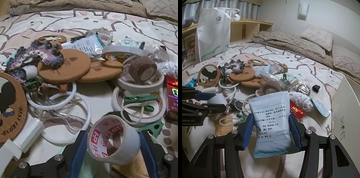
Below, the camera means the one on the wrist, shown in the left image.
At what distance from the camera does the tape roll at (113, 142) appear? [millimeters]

148 millimeters.

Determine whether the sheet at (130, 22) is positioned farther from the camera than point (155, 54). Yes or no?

Yes.

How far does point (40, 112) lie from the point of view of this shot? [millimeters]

179 millimeters.

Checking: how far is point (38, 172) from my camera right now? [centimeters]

6.7 centimeters.

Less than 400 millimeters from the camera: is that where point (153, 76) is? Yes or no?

Yes.

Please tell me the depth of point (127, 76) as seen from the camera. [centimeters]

20.0 centimeters.

